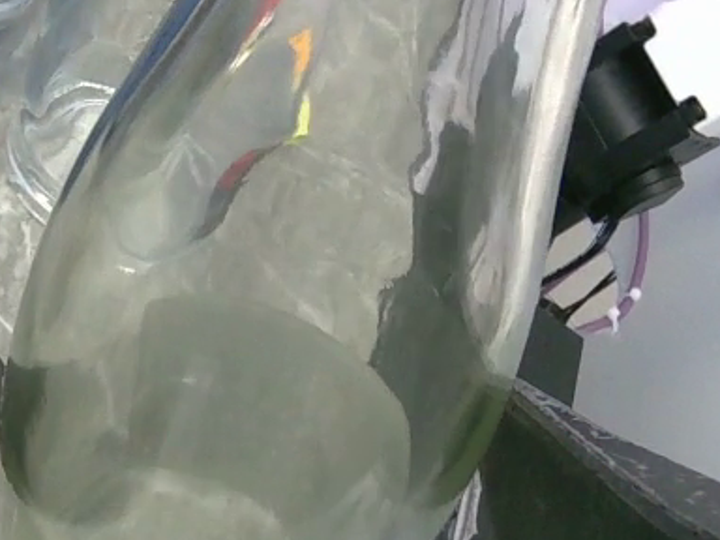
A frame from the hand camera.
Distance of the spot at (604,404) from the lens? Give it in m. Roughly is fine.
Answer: That's 0.52 m.
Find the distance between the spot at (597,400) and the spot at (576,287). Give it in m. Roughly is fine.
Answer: Best guess: 0.07 m.
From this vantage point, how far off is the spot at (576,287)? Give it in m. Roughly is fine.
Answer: About 0.51 m.
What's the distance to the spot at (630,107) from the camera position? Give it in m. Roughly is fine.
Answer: About 0.42 m from the camera.
